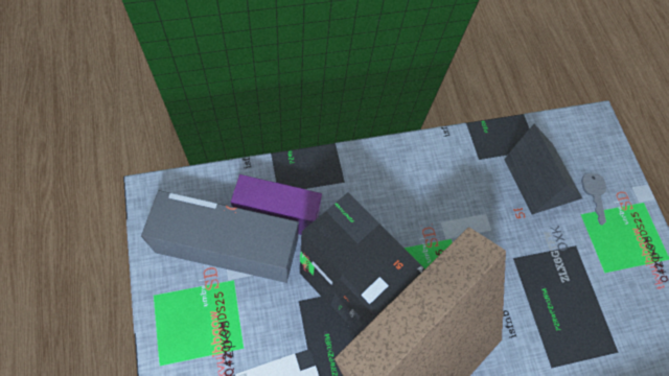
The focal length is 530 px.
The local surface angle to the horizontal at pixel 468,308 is 66 degrees.
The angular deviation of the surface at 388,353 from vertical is 66 degrees.
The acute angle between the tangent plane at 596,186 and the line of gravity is 90 degrees.
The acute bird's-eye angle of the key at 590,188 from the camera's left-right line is 90 degrees.
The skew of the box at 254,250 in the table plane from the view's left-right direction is 12 degrees.
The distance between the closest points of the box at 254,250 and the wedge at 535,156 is 23.7cm.
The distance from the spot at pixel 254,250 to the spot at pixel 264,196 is 5.2cm.
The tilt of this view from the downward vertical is 23 degrees.
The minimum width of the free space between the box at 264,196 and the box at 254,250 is 0.5cm.
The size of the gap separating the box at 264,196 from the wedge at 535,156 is 20.7cm.
